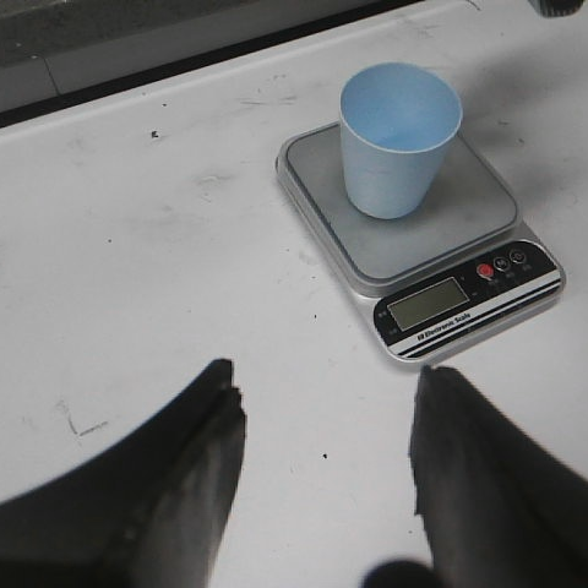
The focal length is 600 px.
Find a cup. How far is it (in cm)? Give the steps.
Position in the image: (402, 113)
Edge pixels: (401, 63), (401, 216)
Apparent size = 216 − 63 = 153 px
Physical size ≈ 9.9 cm
Depth = focal length × physical size ÷ apparent size = 600 × 9.9 ÷ 153 = 38.8 cm
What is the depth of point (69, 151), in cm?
49.0
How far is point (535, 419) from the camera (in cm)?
39.0
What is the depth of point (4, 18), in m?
0.431
